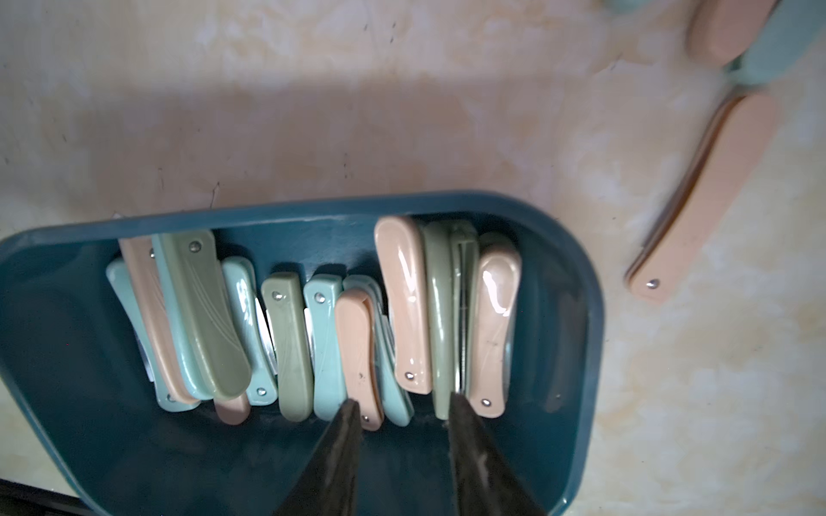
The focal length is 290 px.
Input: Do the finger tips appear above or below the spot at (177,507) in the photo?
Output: Above.
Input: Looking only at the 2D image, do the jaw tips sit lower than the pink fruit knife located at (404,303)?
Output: Yes.
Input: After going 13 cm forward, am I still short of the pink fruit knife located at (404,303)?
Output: No.
